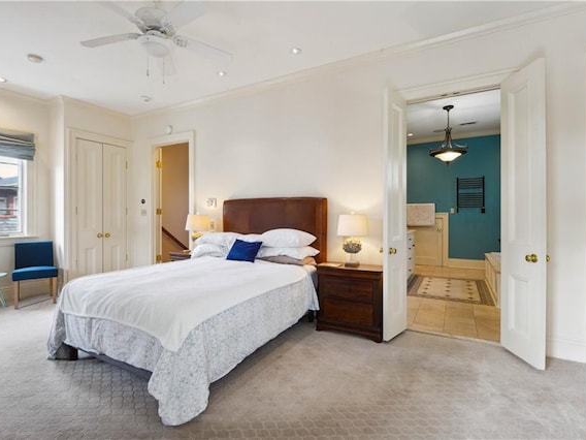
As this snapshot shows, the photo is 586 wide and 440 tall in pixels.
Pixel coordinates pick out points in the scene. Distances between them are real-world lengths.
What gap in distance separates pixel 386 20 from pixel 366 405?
308 centimetres

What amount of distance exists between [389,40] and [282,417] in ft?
11.1

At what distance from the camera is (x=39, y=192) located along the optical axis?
4704 millimetres

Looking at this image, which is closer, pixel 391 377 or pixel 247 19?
pixel 391 377

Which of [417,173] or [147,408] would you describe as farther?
[417,173]

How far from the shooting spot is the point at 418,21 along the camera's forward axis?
2850mm

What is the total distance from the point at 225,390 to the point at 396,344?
1633mm

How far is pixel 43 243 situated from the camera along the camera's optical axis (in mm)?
4532

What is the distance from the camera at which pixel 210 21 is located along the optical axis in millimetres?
2802

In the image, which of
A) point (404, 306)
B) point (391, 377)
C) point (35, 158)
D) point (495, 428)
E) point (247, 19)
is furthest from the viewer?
point (35, 158)

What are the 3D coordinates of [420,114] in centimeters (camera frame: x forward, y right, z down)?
(531, 212, -176)

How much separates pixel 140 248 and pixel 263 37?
4011mm

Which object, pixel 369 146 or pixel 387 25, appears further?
pixel 369 146

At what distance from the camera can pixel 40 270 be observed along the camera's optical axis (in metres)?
4.12

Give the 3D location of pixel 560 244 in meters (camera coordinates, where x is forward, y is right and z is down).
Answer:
(2.70, 2.25, 0.20)

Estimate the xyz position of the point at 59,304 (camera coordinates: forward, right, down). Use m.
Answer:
(2.50, -1.88, 0.67)

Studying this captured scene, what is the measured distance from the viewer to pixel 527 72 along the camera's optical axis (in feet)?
8.54

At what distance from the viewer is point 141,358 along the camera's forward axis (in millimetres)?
1992

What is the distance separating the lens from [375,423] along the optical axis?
184cm

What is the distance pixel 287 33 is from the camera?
118 inches

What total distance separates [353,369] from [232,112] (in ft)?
12.0

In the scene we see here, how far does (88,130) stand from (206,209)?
2.28 m

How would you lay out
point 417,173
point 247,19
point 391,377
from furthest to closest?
point 417,173 → point 247,19 → point 391,377
